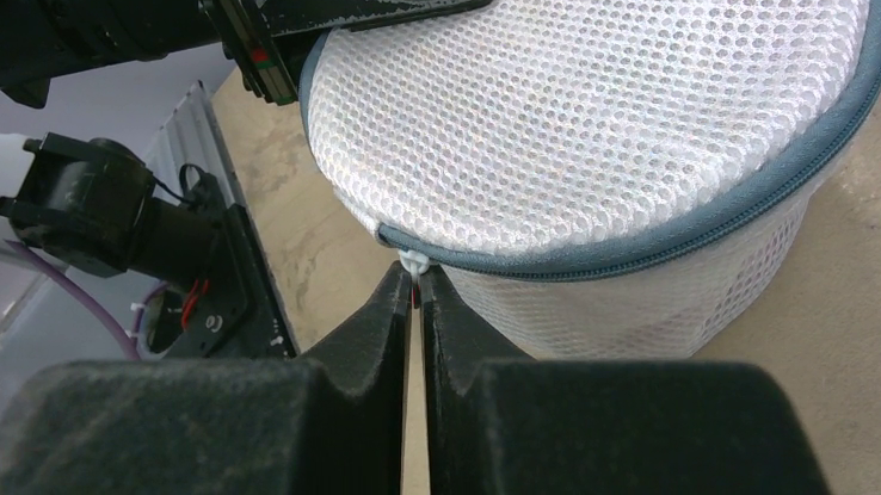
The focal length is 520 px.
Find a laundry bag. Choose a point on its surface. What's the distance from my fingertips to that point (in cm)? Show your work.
Where the fingertips would meet: at (414, 270), depth: about 15.0 cm
Laundry bag: at (580, 137), depth: about 13.3 cm
Ahead = object depth - fingertip depth = 13.3 - 15.0 = -1.7 cm
Right of the fingertips: about 4.3 cm
Down from the fingertips: about -3.6 cm
Straight-line distance = sqrt(ahead^2 + right^2 + down^2) = sqrt((-1.7)^2 + 4.3^2 + (-3.6)^2) = 5.9 cm
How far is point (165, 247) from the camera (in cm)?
40.8
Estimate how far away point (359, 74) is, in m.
0.166
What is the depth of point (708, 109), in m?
0.122
